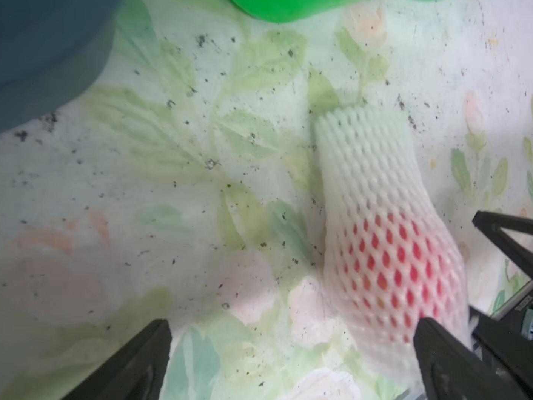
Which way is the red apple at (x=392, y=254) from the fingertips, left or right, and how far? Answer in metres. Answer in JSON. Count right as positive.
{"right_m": 0.051}

